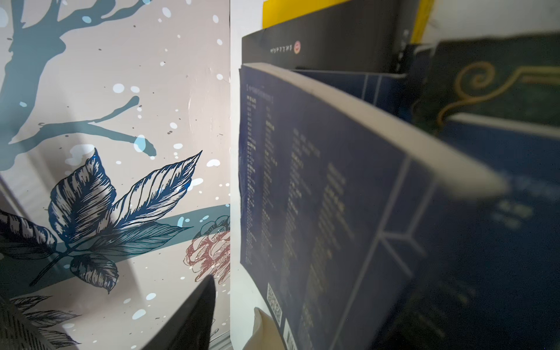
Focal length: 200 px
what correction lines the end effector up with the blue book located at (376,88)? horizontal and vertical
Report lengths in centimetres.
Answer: right 3.6 cm / up 8.1 cm
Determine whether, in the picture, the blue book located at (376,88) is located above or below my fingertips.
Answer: above
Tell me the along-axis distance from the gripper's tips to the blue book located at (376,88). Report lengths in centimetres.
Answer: about 1.6 cm
